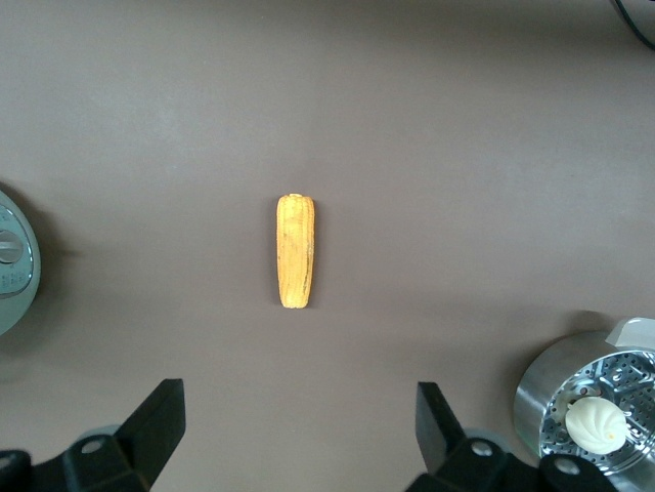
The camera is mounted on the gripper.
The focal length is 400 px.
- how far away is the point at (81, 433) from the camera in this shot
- Roughly 605 millimetres from the viewpoint.
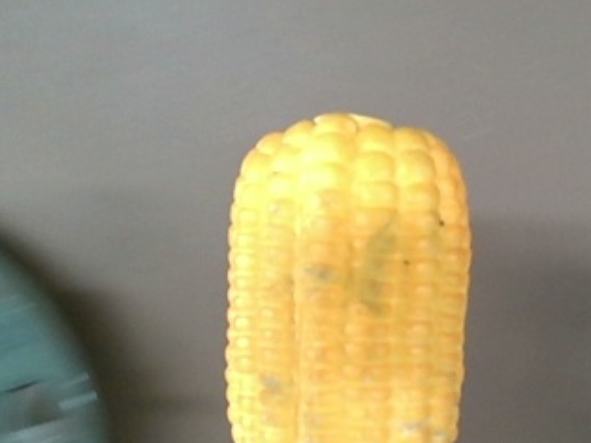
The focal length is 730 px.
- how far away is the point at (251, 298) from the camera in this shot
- Roughly 144 millimetres from the viewpoint.
